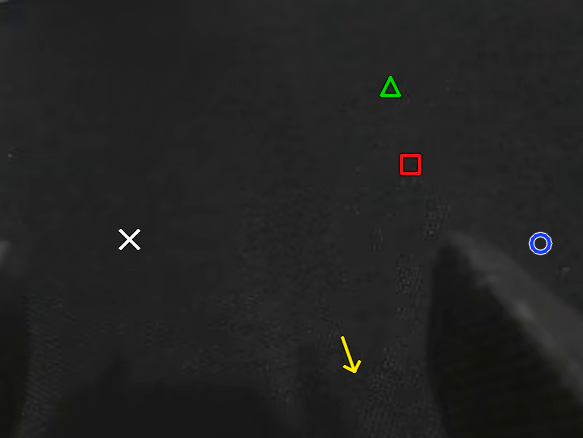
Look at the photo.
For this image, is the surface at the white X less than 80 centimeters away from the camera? yes
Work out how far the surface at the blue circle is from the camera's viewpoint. approx. 32.0 centimeters
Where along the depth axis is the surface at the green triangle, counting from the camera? approx. 36.4 centimeters
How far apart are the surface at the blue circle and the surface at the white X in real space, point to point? approx. 15.9 centimeters
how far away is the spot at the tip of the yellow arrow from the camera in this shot approx. 29.7 centimeters
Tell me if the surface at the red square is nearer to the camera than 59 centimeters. yes
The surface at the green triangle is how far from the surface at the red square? approx. 4.3 centimeters
